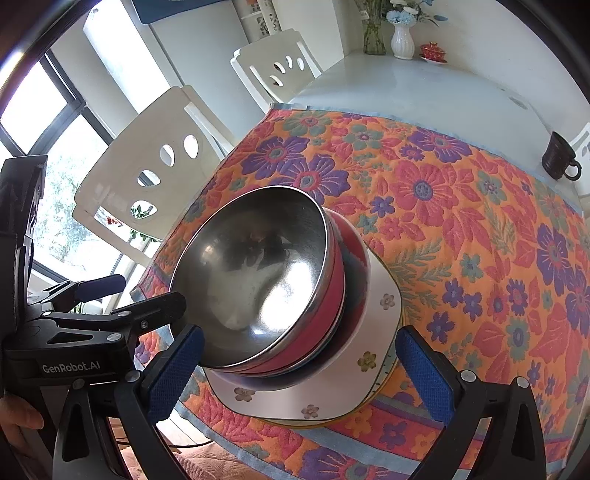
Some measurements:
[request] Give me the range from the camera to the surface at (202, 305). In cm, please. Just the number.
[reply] 16.4
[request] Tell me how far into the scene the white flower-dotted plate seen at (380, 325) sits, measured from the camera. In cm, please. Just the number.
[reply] 17.3
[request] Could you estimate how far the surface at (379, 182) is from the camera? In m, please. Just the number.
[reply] 0.285
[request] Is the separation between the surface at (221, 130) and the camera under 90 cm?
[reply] Yes
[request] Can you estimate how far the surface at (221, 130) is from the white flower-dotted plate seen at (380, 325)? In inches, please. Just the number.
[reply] 20.8
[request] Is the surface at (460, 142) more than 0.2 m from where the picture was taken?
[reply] Yes
